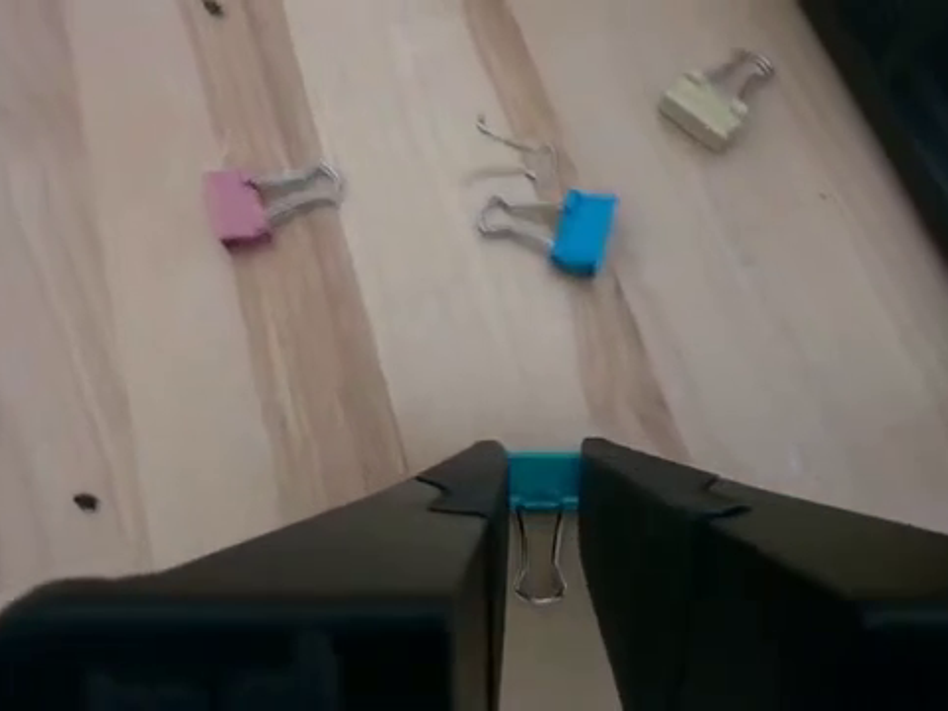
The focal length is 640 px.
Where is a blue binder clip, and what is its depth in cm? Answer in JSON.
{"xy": [544, 473], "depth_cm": 9.9}
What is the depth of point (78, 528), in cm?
10.0
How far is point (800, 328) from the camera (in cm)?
10.8
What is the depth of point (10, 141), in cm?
11.5
